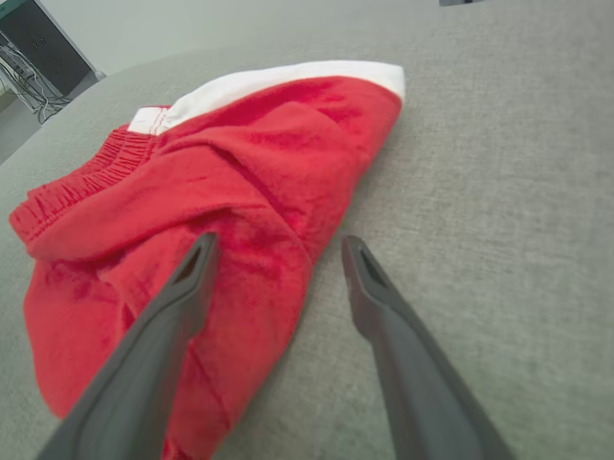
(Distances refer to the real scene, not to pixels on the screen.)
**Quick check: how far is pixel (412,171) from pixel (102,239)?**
125mm.

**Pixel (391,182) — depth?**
138mm.

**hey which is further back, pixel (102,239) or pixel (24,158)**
Pixel (24,158).

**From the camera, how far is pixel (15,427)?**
131mm.

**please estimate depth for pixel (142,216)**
105mm.

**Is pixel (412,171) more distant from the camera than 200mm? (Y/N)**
N.

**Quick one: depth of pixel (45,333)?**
113mm.

